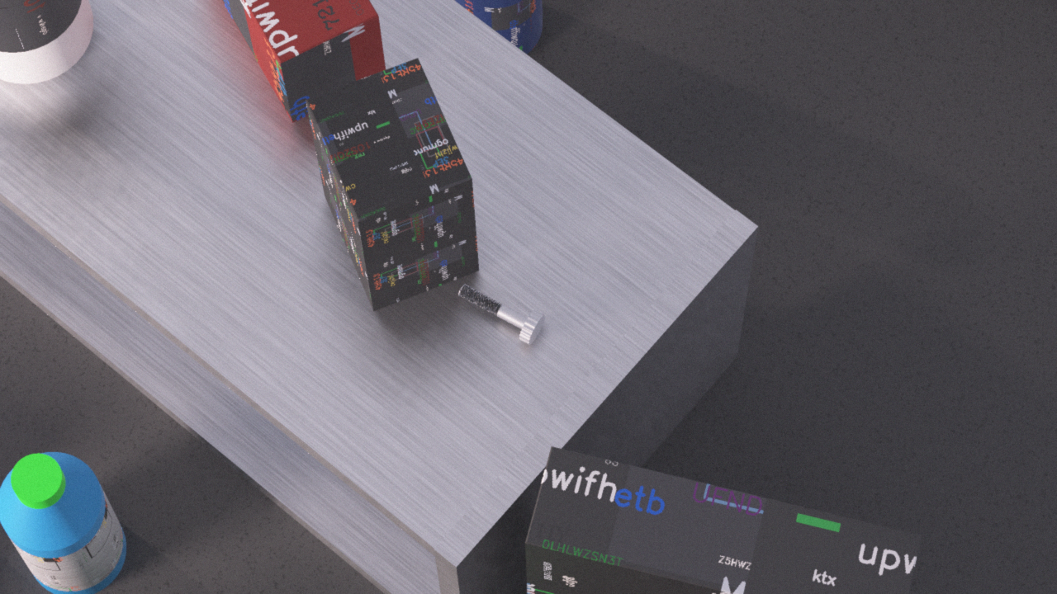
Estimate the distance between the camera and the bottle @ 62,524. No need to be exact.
I'd estimate 1.6 m.

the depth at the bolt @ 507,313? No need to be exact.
Approximately 1.5 m.

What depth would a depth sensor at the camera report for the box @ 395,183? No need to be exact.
Roughly 1.5 m from the viewpoint.

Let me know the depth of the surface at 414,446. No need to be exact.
Around 1.5 m.

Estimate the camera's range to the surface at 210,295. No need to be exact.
I'd estimate 1.6 m.

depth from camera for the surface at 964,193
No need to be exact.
About 1.8 m from the camera.

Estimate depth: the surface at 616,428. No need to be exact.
I'd estimate 1.6 m.

